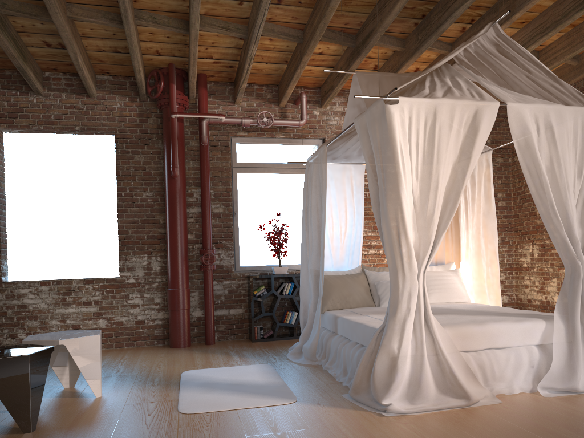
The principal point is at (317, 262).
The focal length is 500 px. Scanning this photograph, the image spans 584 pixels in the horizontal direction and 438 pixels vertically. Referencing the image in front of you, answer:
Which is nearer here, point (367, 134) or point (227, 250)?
point (367, 134)

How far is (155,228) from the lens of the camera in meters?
6.34

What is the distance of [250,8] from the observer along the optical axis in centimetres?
485

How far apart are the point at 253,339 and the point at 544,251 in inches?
165

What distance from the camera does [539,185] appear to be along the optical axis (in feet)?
12.1

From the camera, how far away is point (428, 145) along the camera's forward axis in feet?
11.4

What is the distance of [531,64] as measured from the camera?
3.78m

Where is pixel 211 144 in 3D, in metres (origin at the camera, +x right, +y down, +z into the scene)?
(-1.38, -1.54, 6.52)

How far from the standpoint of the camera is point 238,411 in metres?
3.43

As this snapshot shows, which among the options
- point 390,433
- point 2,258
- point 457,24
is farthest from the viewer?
point 2,258

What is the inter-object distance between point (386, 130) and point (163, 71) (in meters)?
3.78

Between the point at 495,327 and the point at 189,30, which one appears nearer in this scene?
the point at 495,327

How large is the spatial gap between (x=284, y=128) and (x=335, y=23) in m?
1.81

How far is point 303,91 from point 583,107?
3.66m

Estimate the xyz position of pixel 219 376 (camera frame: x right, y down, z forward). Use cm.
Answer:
(-86, 101, 446)

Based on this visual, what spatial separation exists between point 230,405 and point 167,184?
136 inches

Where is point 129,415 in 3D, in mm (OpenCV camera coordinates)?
(-1274, 1041, 3422)

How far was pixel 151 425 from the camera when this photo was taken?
3.20 meters

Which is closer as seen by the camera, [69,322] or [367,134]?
[367,134]

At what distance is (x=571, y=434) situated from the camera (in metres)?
2.78

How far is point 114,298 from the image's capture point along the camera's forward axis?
6.21 meters

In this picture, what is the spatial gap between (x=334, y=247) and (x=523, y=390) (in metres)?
2.59

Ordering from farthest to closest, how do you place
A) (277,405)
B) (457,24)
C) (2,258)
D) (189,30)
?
1. (2,258)
2. (457,24)
3. (189,30)
4. (277,405)
